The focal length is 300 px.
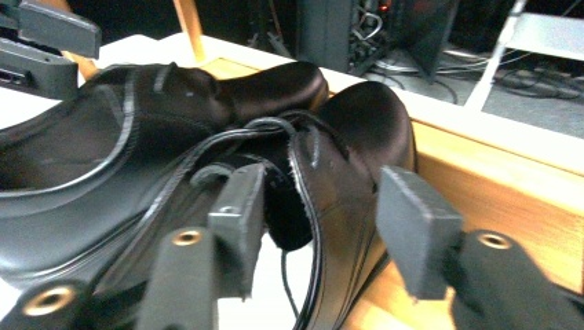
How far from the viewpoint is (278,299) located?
179 millimetres

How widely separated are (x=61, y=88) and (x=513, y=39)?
204.1 centimetres

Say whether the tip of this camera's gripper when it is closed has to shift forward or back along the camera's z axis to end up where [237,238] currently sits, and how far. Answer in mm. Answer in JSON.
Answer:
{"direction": "back", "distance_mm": 43}

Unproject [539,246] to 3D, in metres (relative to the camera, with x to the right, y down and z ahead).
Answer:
(0.162, 0.054, 0.195)

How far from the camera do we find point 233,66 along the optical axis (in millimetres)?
408

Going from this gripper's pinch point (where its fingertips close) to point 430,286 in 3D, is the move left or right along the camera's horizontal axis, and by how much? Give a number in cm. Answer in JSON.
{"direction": "right", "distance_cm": 2.5}

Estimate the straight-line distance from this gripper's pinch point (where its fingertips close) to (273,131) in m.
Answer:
0.042

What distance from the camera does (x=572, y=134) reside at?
1.396 m

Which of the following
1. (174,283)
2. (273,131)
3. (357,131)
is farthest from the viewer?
(357,131)

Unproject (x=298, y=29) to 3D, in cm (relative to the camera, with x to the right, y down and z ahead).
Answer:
(3.4, -69.7, 153.7)

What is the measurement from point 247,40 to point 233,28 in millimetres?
114

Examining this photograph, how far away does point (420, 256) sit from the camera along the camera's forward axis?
2.82 inches

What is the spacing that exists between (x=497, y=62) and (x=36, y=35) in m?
1.915

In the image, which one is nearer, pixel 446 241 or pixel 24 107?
pixel 446 241

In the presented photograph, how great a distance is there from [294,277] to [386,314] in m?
0.058

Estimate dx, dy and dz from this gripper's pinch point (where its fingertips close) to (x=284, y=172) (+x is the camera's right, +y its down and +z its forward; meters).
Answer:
(-0.012, -0.003, 0.010)

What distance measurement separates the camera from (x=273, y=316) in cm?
17.2

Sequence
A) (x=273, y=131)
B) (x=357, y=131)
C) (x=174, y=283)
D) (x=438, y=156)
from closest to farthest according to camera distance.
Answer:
(x=174, y=283), (x=273, y=131), (x=357, y=131), (x=438, y=156)

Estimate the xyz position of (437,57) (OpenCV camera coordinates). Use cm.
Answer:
(71.9, -53.3, 146.9)

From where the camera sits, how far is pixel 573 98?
1591 millimetres

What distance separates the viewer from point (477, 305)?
0.055m

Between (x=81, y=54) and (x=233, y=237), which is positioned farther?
(x=81, y=54)

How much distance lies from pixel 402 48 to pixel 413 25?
0.162 meters

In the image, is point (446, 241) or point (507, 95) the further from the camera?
point (507, 95)

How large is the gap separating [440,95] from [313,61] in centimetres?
75.2

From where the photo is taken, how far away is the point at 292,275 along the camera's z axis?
18.9 cm

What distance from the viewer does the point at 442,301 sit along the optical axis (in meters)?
0.173
